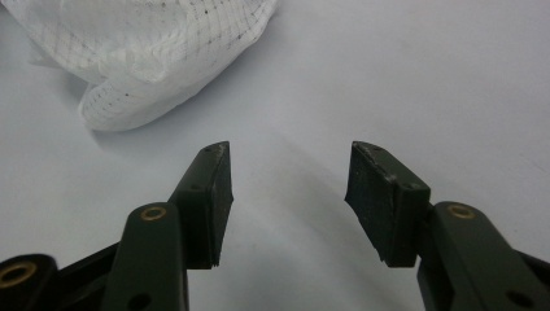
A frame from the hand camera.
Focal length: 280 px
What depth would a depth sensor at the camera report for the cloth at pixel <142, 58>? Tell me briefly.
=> I'd say 12 cm.
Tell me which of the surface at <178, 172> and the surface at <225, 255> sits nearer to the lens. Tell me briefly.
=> Pretty sure it's the surface at <225, 255>.
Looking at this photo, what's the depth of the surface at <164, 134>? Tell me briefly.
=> 16 cm.
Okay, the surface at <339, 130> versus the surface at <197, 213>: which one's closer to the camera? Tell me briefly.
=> The surface at <197, 213> is closer.
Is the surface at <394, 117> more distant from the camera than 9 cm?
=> Yes.
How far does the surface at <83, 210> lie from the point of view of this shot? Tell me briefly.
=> 15 cm from the camera.
